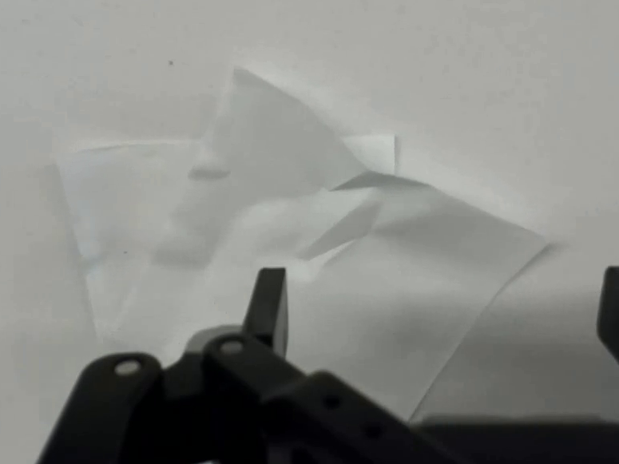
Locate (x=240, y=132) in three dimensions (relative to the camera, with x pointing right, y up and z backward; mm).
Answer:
(-25, 35, -210)

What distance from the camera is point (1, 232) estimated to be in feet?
0.77

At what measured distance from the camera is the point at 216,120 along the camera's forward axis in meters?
0.21

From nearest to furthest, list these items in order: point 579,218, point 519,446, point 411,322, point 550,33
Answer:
1. point 519,446
2. point 550,33
3. point 579,218
4. point 411,322

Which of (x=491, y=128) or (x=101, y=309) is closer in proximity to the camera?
(x=491, y=128)

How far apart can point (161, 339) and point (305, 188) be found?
0.09 metres

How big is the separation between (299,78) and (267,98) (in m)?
0.01

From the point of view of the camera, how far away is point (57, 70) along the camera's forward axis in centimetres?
20.9

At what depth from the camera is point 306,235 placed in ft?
0.72

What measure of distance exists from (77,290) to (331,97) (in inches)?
5.04

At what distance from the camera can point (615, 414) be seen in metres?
0.23

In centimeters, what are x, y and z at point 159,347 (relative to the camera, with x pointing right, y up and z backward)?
(-6.1, -4.8, -24.6)

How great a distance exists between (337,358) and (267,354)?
12.9cm

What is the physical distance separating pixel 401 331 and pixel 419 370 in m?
0.02

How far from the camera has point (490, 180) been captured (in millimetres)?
207

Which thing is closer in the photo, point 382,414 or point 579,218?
point 382,414

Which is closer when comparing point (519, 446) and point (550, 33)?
point (519, 446)

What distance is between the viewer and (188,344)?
236 mm

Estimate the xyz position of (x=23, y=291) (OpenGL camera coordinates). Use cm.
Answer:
(-11.5, -2.4, -24.3)

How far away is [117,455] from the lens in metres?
0.09

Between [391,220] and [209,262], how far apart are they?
7.2 cm

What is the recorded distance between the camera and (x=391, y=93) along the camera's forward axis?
7.86 inches

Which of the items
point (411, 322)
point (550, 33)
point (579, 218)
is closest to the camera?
point (550, 33)
